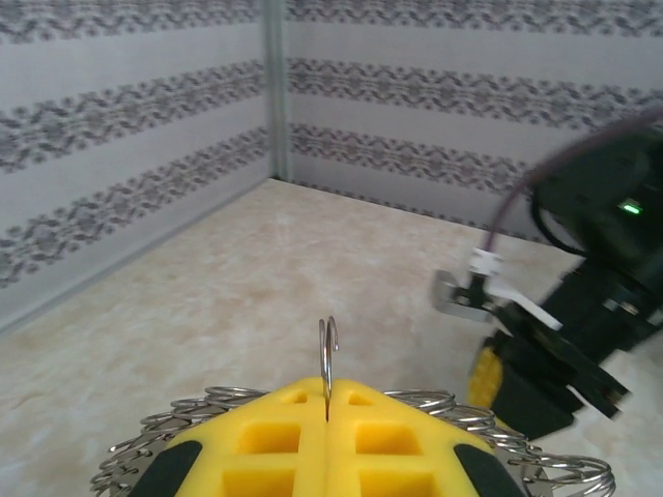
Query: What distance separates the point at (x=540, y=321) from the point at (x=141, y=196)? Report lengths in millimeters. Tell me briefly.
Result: I'd say 603 millimetres.
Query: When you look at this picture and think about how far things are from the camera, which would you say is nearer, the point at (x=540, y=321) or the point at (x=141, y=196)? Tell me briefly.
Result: The point at (x=540, y=321) is closer to the camera.
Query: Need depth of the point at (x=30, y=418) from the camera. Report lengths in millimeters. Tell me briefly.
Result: The depth is 395 millimetres.
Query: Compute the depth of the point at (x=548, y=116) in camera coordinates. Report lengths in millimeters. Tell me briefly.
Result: It's roughly 649 millimetres from the lens.
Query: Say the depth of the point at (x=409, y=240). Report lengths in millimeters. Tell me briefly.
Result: It's roughly 682 millimetres from the lens.
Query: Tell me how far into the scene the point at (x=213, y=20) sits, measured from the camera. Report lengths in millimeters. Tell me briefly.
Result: Maybe 693 millimetres.
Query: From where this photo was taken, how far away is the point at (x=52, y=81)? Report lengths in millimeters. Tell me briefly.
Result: Maybe 502 millimetres.
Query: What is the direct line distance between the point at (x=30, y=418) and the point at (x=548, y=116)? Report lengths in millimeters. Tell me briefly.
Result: Roughly 794 millimetres in a straight line.
